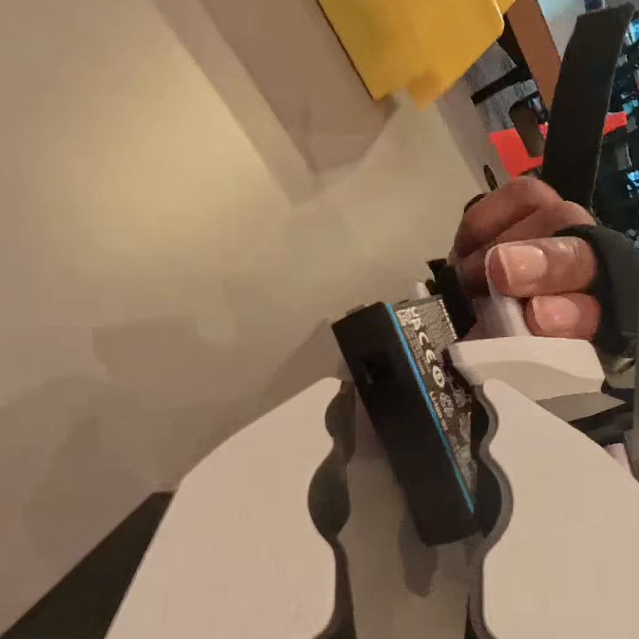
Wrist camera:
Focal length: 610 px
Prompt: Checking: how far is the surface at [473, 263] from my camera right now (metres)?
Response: 0.242

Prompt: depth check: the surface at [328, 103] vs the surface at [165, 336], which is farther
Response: surface at [328, 103]

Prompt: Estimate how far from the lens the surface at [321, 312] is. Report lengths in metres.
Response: 0.319

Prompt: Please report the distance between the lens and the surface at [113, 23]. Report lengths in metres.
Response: 0.281

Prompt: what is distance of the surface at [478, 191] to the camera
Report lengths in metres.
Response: 0.608

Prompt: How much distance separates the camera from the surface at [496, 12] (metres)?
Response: 0.398

